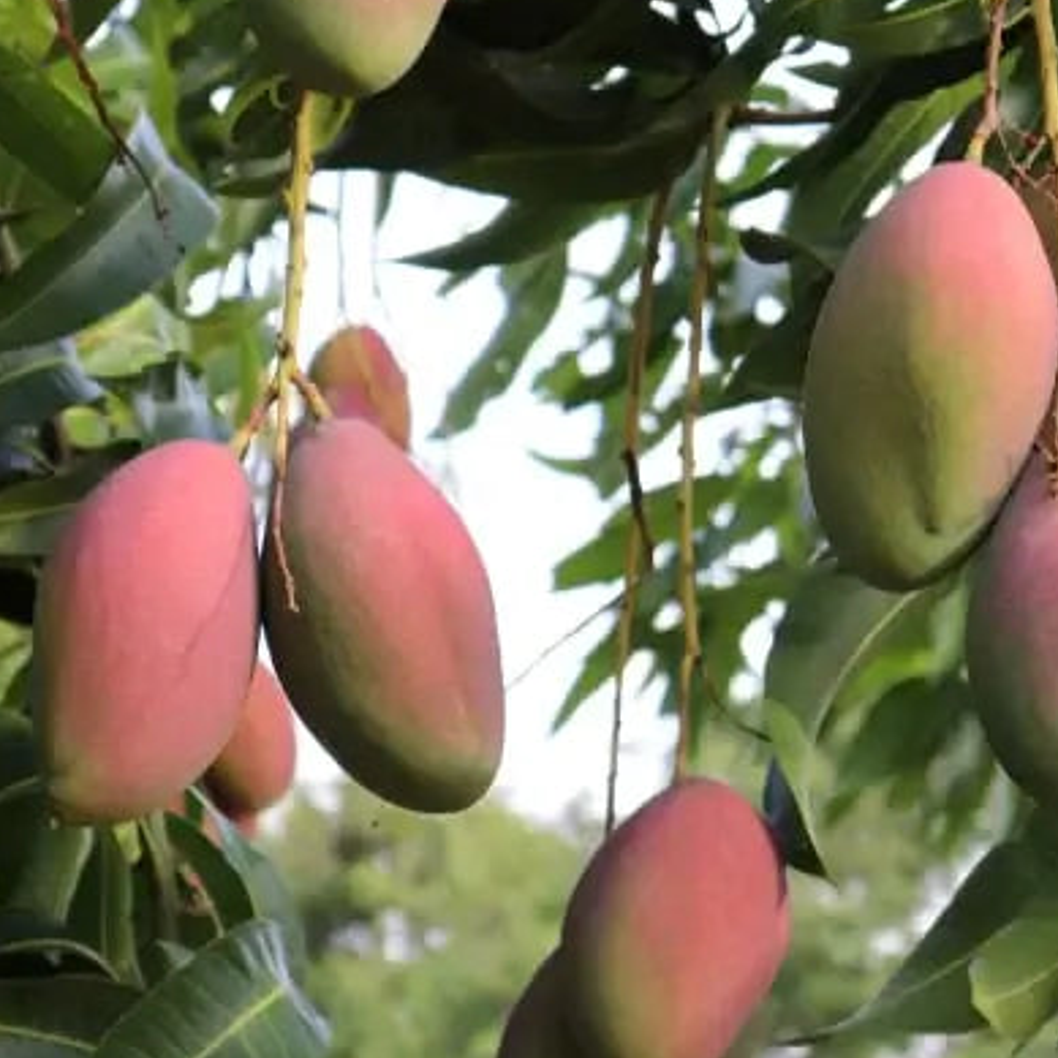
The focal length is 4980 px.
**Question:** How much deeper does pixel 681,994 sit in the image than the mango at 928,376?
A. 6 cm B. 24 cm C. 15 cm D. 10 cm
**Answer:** B

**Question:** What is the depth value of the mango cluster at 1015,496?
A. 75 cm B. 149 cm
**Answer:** B

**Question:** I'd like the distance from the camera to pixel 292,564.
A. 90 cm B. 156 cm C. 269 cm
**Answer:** B

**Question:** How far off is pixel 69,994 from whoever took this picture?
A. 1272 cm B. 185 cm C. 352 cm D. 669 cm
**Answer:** B

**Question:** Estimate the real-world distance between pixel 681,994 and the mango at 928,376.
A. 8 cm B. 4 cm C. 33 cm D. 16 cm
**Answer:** C

